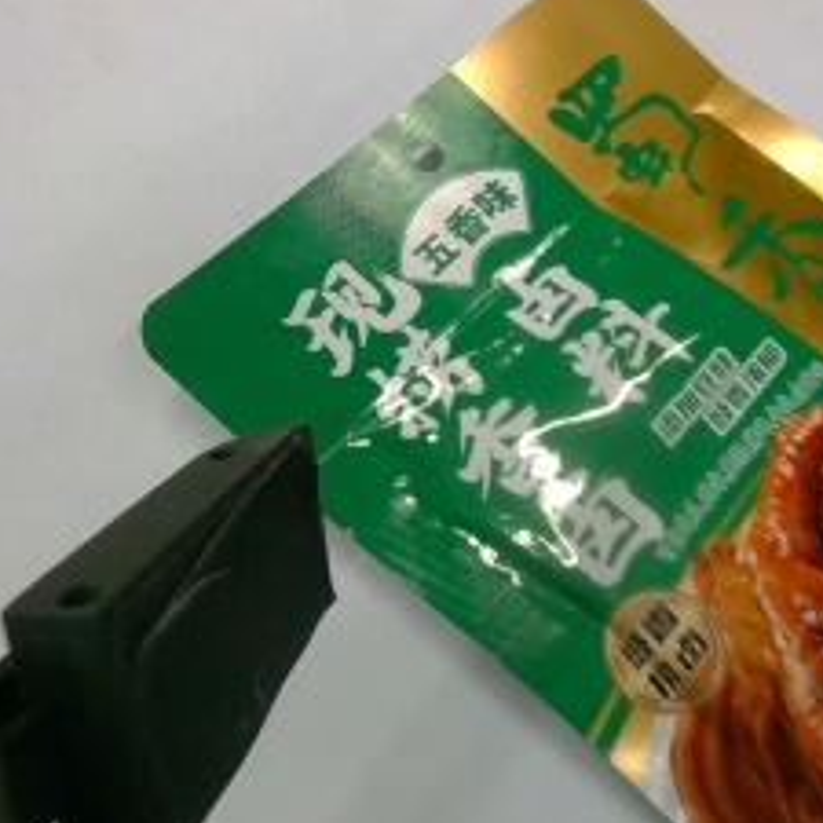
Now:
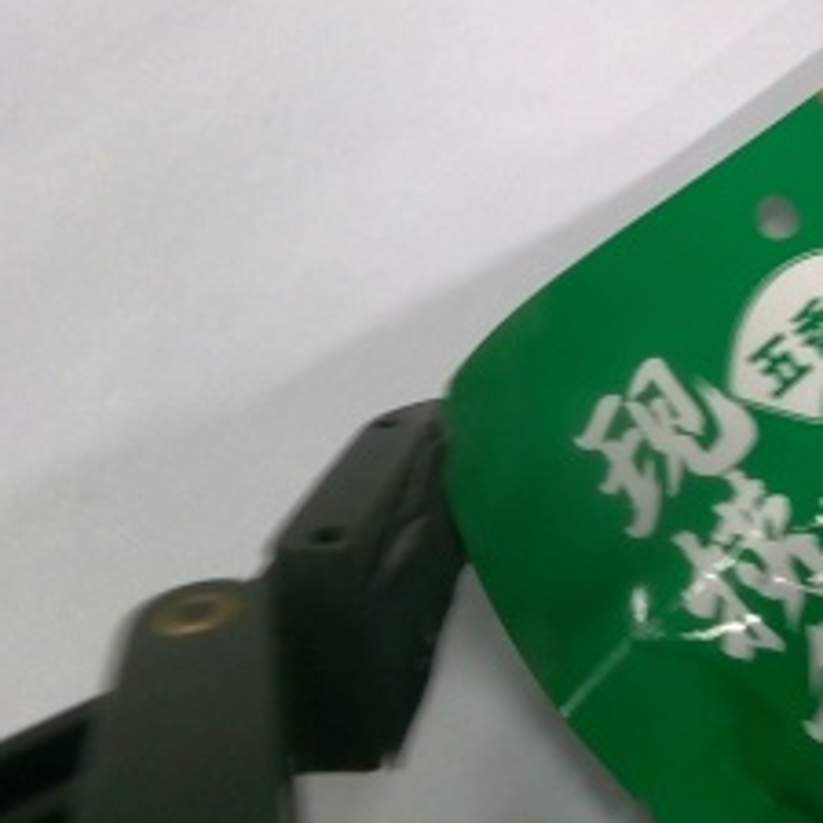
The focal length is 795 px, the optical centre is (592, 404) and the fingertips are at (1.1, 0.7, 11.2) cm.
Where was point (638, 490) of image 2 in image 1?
[336, 346]
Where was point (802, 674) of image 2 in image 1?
[455, 442]
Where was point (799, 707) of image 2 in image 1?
[454, 463]
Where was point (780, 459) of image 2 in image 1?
[441, 313]
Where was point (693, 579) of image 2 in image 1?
[381, 397]
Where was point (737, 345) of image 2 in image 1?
[403, 245]
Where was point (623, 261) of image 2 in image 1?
[315, 204]
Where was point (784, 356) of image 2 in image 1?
[440, 247]
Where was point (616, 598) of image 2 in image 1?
[328, 414]
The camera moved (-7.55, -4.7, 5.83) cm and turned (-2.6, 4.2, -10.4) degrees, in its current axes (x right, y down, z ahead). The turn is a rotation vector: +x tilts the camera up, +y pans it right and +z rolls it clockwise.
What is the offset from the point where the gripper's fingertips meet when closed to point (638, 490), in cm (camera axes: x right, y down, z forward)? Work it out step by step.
In image 1: (336, 346)
Lens distortion: small
Corrected for the turn = (336, 346) rotated by (2.6, -4.2, 10.4) degrees = (287, 256)
Shift in x = 287 - 638 = -351 px
Pixels from centre = 287 - 592 = -305 px
Depth = (focal length * move right - pixels from centre * move ahead) / shift = (795 * (-7.55) - (-305) * 5.83) / (-351) = (-6002.25 - (-1778.15)) / (-351) = -4224.1 / (-351) = 12.0 cm
Right of the camera = (x - centre x) * depth / focal length = (638 - 592) * 12.0 / 795 = 0.7 cm
Down from the camera = (y - centre y) * depth / focal length = (490 - 404) * 12.0 / 795 = 1.3 cm
Offset = (right, down, depth) - fingertips = (0.7, 1.3, 12.0) - (1.1, 0.7, 11.2) = (-0.4, 0.6, 0.8) cm
If I closed now, would that point be between the fingertips? maybe
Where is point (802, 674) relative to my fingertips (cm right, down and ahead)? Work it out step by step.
In image 1: (455, 442)
Lens distortion: small
Corrected for the turn = (455, 442) rotated by (2.6, -4.2, 10.4) degrees = (393, 375)
Shift in x = 393 - 802 = -409 px
Pixels from centre = 393 - 592 = -199 px
Depth = (focal length * move right - pixels from centre * move ahead) / shift = (795 * (-7.55) - (-199) * 5.83) / (-409) = (-6002.25 - (-1160.17)) / (-409) = -4842.08 / (-409) = 11.8 cm
Right of the camera = (x - centre x) * depth / focal length = (802 - 592) * 11.8 / 795 = 3.1 cm
Down from the camera = (y - centre y) * depth / focal length = (674 - 404) * 11.8 / 795 = 4.0 cm
Offset = (right, down, depth) - fingertips = (3.1, 4.0, 11.8) - (1.1, 0.7, 11.2) = (2.0, 3.3, 0.6) cm
If I closed now, would that point be between the fingertips? no
